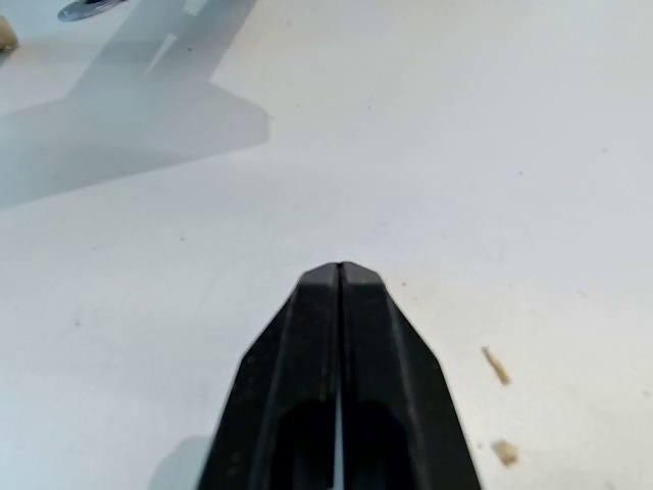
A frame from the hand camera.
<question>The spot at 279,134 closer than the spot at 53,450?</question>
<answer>no</answer>
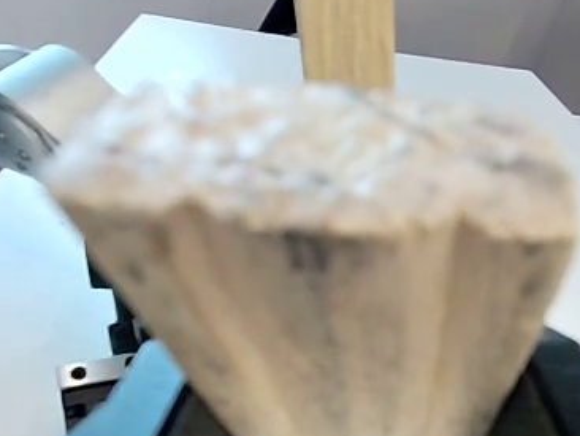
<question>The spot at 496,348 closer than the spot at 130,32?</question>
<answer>yes</answer>
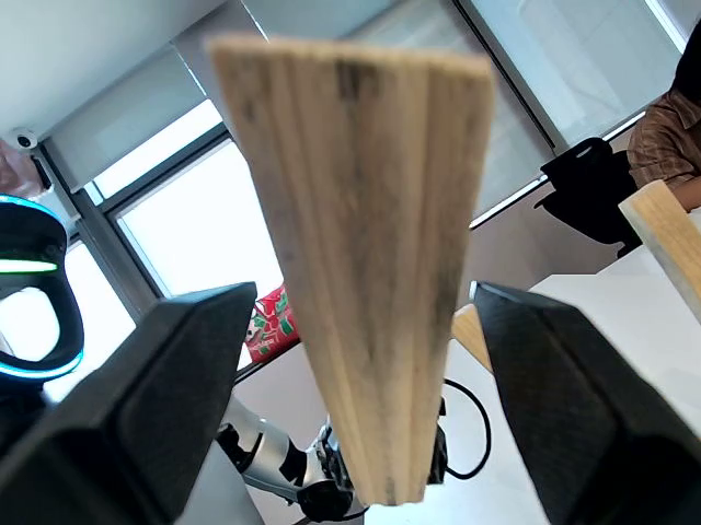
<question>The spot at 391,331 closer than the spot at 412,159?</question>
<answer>no</answer>
